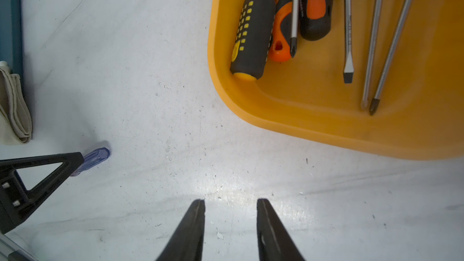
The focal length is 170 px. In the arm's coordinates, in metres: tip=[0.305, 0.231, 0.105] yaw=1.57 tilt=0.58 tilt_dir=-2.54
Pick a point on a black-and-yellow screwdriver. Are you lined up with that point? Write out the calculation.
Black-and-yellow screwdriver: pixel (253, 36)
Going straight down, the gripper lands at: (262, 162)
Gap right in the image ≈ 0.003 m
Gap up in the image ≈ 0.102 m
Image right, in the arm's axes = (cos(yaw), sin(yaw)) = (cos(1.57), sin(1.57)) = (0.001, 1.000)
Image up, in the arm's axes = (-sin(yaw), cos(yaw)) = (-1.000, 0.001)
Move = gap right · image right + gap up · image up = 0.003 · (0.001, 1.000) + 0.102 · (-1.000, 0.001) = (-0.102, 0.003) m
Goal = tip + move = (0.305, 0.231) + (-0.102, 0.003) = (0.203, 0.234) m
Distance to move = √((-0.102)² + 0.003²) = 0.102 m
Lined up (within 0.02 m)? 0.102 ≥ 0.02, so no
